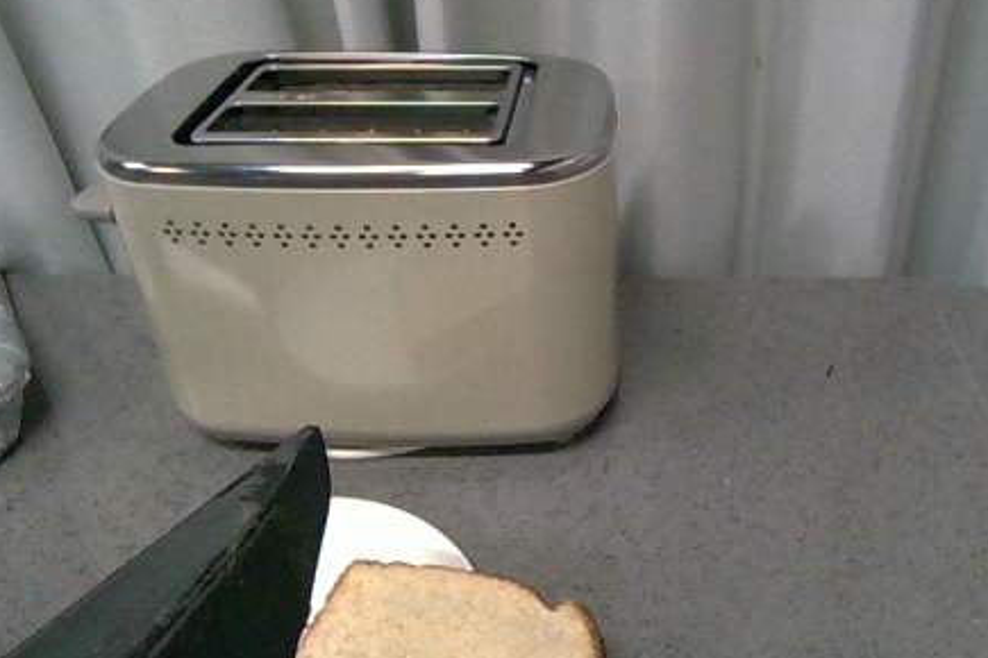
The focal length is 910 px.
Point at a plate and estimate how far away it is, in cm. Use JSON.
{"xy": [362, 532], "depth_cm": 44.0}
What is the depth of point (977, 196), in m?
0.65
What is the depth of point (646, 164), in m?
0.64
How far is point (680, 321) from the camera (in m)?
0.62
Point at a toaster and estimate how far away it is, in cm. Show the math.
Location: (371, 237)
Opposite edges: (128, 251), (614, 251)
Apparent size = 614 - 128 = 486 px
Physical size ≈ 23.7 cm
Distance = focal length × physical size / apparent size = 910 × 23.7 / 486 = 44.4 cm
